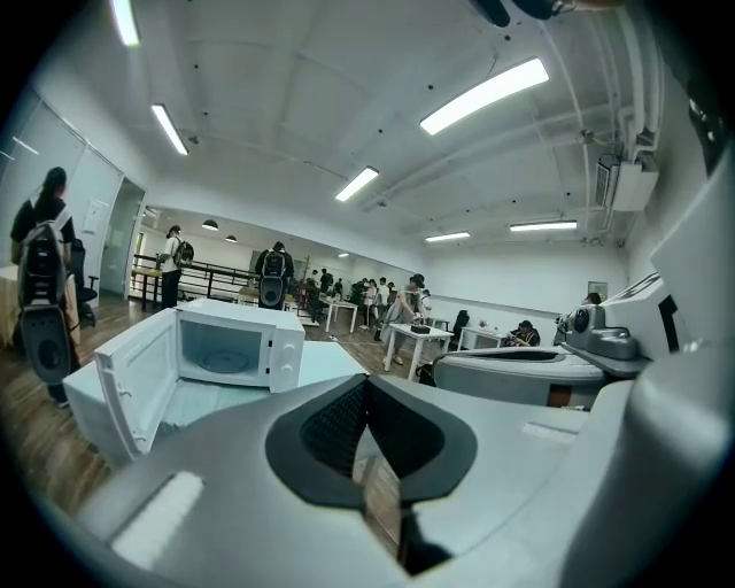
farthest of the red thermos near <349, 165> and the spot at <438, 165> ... not in the image
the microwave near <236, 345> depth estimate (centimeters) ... 64
